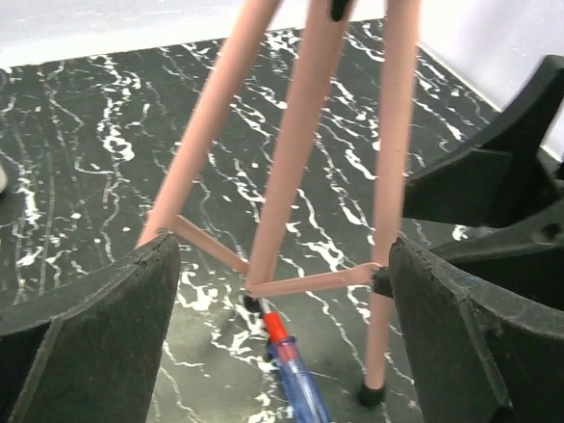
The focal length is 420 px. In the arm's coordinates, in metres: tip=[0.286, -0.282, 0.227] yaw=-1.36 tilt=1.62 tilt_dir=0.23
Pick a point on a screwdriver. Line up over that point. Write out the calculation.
Screwdriver: at (287, 356)
Spot straight below the gripper: (230, 414)
Gap right in the image ≈ 0.038 m
Gap up in the image ≈ 0.039 m
Image right, in the arm's axes = (cos(yaw), sin(yaw)) = (cos(-1.36), sin(-1.36)) = (0.209, -0.978)
Image up, in the arm's axes = (-sin(yaw), cos(yaw)) = (0.978, 0.209)
Move = gap right × image right + gap up × image up = 0.038 × (0.209, -0.978) + 0.039 × (0.978, 0.209) = (0.046, -0.029) m
Target = tip + move = (0.286, -0.282) + (0.046, -0.029) = (0.332, -0.311) m
Length of the move = √(0.046² + (-0.029)²) = 0.054 m
Already lined up (within 0.02 m)? 0.054 ≥ 0.02, so no
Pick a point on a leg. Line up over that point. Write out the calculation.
Leg: at (224, 90)
Spot straight below the gripper: (230, 414)
Gap right in the image ≈ -0.029 m
Gap up in the image ≈ 0.060 m
Image right, in the arm's axes = (cos(yaw), sin(yaw)) = (cos(-1.36), sin(-1.36)) = (0.209, -0.978)
Image up, in the arm's axes = (-sin(yaw), cos(yaw)) = (0.978, 0.209)
Move = gap right × image right + gap up × image up = -0.029 × (0.209, -0.978) + 0.060 × (0.978, 0.209) = (0.053, 0.041) m
Target = tip + move = (0.286, -0.282) + (0.053, 0.041) = (0.339, -0.241) m
Length of the move = √(0.053² + 0.041²) = 0.067 m
Already lined up (within 0.02 m)? 0.067 ≥ 0.02, so no
